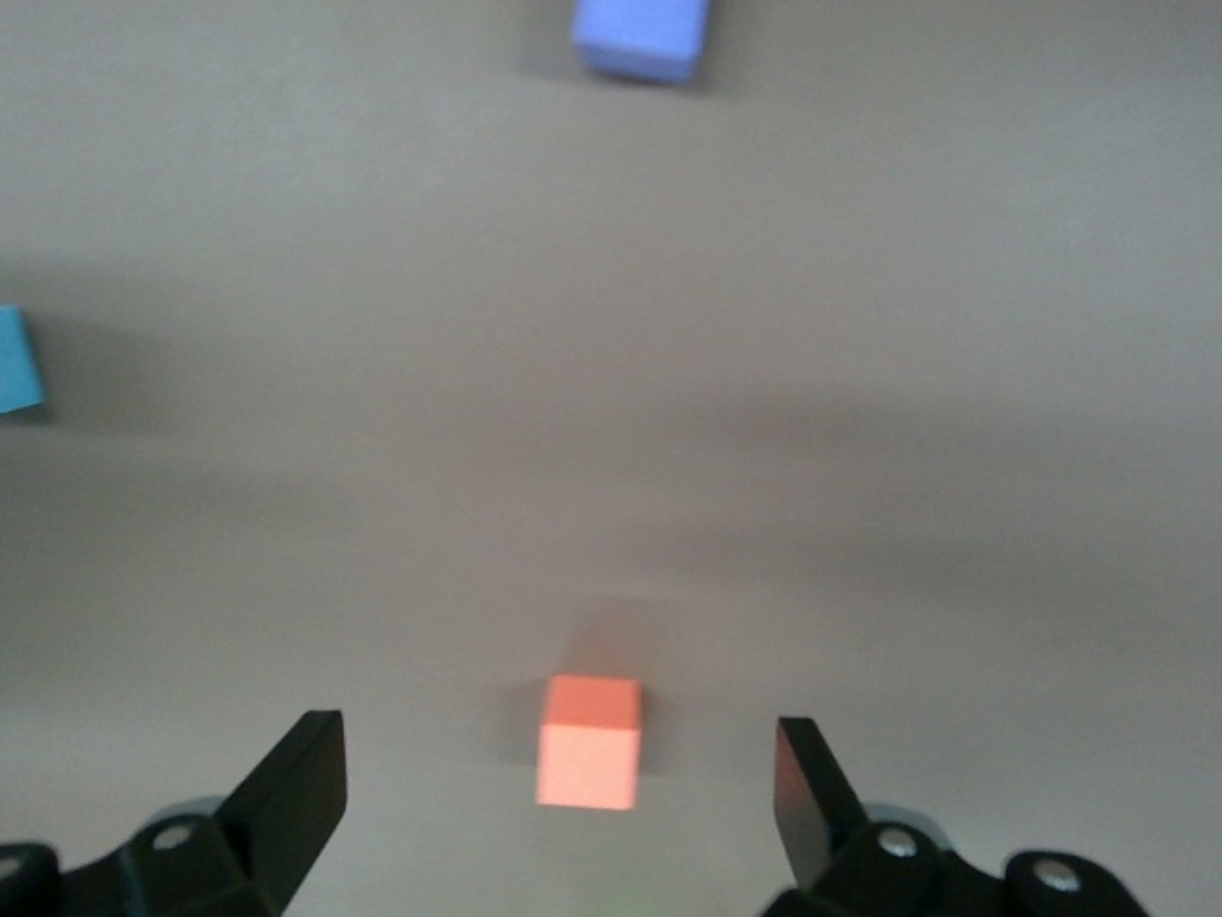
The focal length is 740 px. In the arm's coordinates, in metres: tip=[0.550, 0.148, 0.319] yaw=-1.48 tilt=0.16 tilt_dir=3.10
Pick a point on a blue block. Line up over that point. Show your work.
Blue block: pixel (638, 39)
Going straight down, the gripper lands at: (604, 417)
Offset right in the image: about 0.022 m
Offset up in the image: about 0.203 m
Image right, in the arm's axes = (cos(yaw), sin(yaw)) = (cos(-1.48), sin(-1.48)) = (0.091, -0.996)
Image up, in the arm's axes = (-sin(yaw), cos(yaw)) = (0.996, 0.091)
Move = offset right * image right + offset up * image up = 0.022 * (0.091, -0.996) + 0.203 * (0.996, 0.091) = (0.204, -0.003) m
Goal = tip + move = (0.550, 0.148) + (0.204, -0.003) = (0.754, 0.145) m
Distance to move = sqrt(0.204^2 + (-0.003)^2) = 0.204 m
Lined up already (within 0.02 m)? 0.204 >= 0.02, so no
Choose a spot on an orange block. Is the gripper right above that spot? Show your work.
Orange block: pixel (592, 715)
Going straight down, the gripper lands at: (604, 417)
Offset right in the image: about -0.010 m
Offset up in the image: about -0.197 m
Image right, in the arm's axes = (cos(yaw), sin(yaw)) = (cos(-1.48), sin(-1.48)) = (0.091, -0.996)
Image up, in the arm's axes = (-sin(yaw), cos(yaw)) = (0.996, 0.091)
Move = offset right * image right + offset up * image up = -0.010 * (0.091, -0.996) + (-0.197) * (0.996, 0.091) = (-0.197, -0.008) m
Goal = tip + move = (0.550, 0.148) + (-0.197, -0.008) = (0.353, 0.140) m
Distance to move = sqrt((-0.197)^2 + (-0.008)^2) = 0.197 m
Lined up (within 0.02 m)? 0.197 >= 0.02, so no
